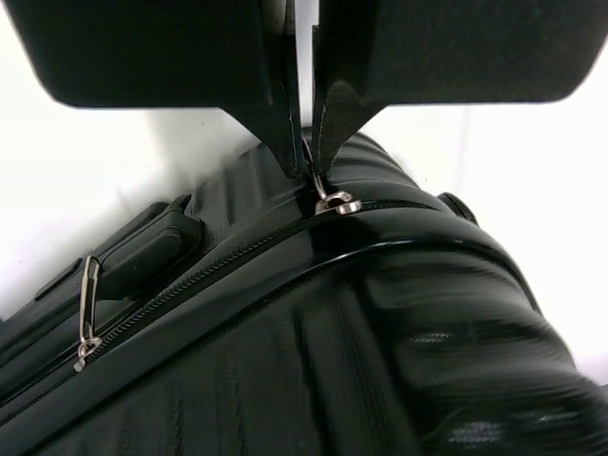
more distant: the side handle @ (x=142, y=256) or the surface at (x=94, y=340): the side handle @ (x=142, y=256)
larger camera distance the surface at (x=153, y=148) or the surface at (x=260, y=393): the surface at (x=153, y=148)
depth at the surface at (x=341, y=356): 0.081m
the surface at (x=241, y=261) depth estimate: 0.124m
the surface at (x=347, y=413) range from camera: 0.071m
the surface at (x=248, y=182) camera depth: 0.176m
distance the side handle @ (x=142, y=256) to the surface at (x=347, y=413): 0.114m
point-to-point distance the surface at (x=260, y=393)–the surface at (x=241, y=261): 0.049m
